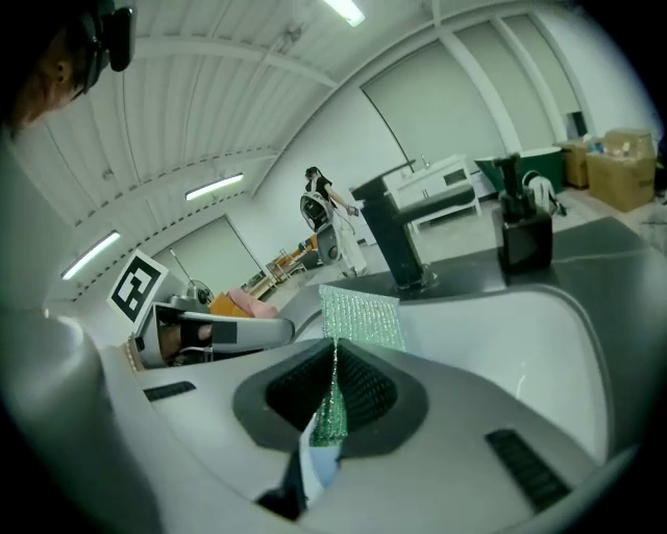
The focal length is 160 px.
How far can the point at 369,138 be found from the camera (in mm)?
2137

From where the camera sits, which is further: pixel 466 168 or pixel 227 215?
pixel 227 215

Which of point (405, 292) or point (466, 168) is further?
point (466, 168)

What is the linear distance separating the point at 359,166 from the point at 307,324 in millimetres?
2865

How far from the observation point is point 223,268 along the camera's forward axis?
3600 millimetres

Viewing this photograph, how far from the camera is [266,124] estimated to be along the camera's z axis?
200.3 cm

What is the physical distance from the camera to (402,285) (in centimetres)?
24.9

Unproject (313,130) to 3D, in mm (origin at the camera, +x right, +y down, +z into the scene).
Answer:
(-408, -2524, 2447)

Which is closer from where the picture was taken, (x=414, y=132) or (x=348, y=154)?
(x=414, y=132)

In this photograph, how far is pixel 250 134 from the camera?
200.2 centimetres

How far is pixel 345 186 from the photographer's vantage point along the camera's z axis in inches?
110.57

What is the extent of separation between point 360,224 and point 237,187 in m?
3.374

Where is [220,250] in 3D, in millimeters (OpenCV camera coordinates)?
(-3005, -356, 3614)

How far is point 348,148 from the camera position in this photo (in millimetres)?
2386

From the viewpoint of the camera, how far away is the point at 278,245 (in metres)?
4.655

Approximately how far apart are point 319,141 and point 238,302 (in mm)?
2998

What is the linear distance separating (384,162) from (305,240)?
2703 millimetres

